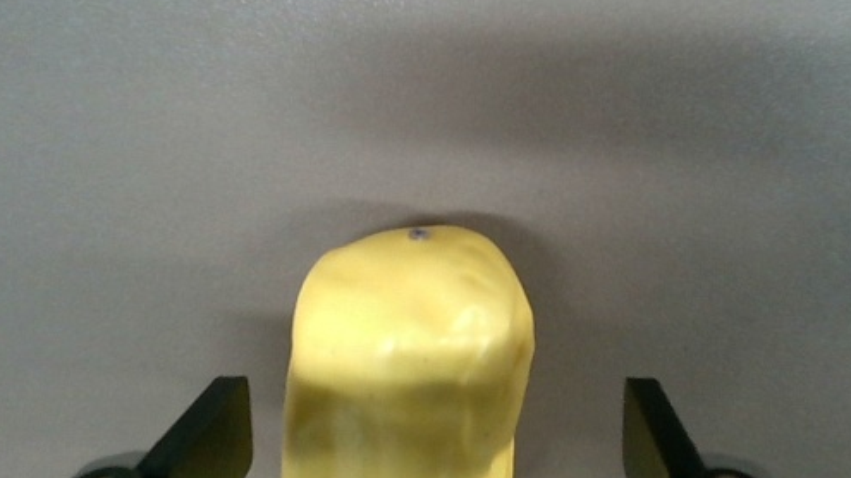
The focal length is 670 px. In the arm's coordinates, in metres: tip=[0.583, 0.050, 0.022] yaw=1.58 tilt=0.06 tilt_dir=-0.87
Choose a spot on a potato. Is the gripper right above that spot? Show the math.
Potato: at (408, 398)
Going straight down, the gripper lands at: (437, 424)
Error right in the image ≈ -0.004 m
Error up in the image ≈ 0.016 m
Image right, in the arm's axes = (cos(yaw), sin(yaw)) = (cos(1.58), sin(1.58)) = (-0.009, 1.000)
Image up, in the arm's axes = (-sin(yaw), cos(yaw)) = (-1.000, -0.009)
Move = error right × image right + error up × image up = -0.004 × (-0.009, 1.000) + 0.016 × (-1.000, -0.009) = (-0.016, -0.004) m
Goal = tip + move = (0.583, 0.050) + (-0.016, -0.004) = (0.567, 0.046) m
Distance to move = √((-0.016)² + (-0.004)²) = 0.016 m
Lined up (within 0.02 m)? 0.016 < 0.02, so yes
